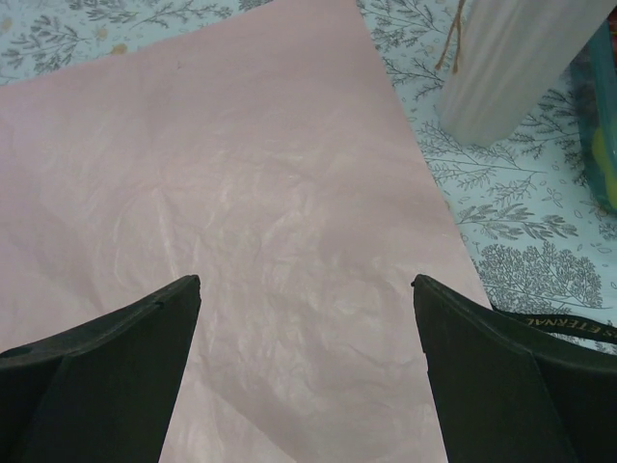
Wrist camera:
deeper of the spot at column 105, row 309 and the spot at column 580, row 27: spot at column 105, row 309
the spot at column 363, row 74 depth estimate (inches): 16.1
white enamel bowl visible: no
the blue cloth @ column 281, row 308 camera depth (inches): no blue cloth in this image
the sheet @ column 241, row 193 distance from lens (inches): 15.4
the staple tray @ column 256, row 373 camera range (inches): staple tray not visible
